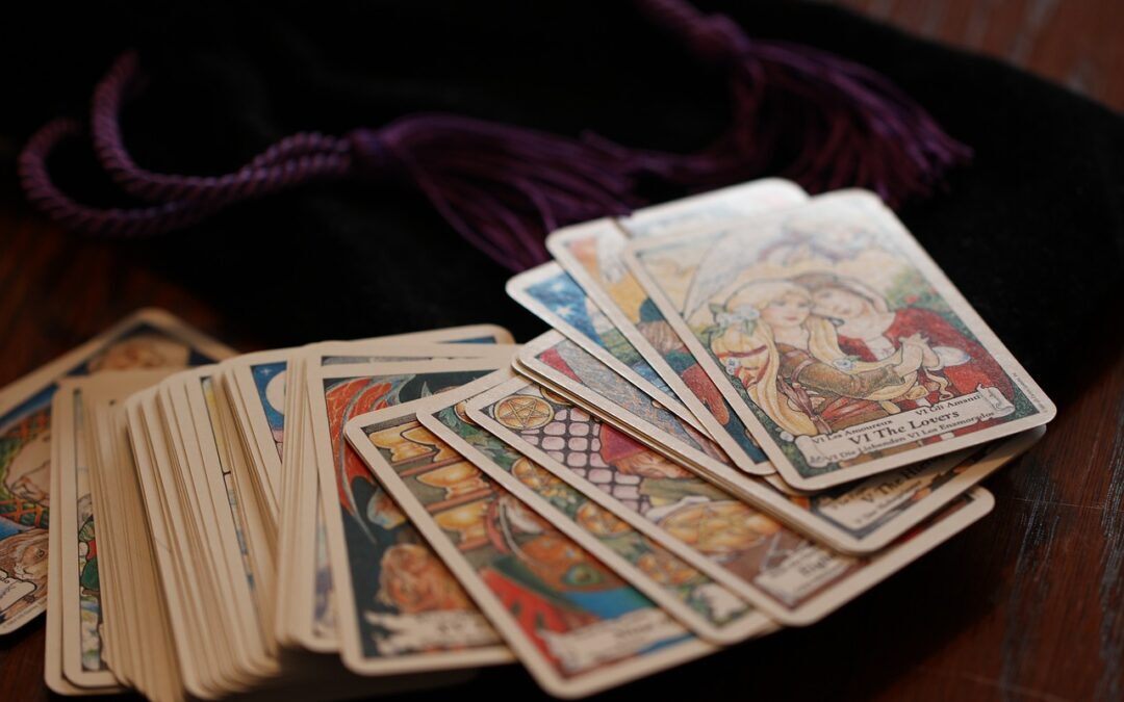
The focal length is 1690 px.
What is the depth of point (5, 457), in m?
0.42
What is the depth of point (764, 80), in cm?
49.1
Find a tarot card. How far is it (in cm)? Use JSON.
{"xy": [690, 509], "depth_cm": 36.5}
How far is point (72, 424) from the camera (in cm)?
42.0
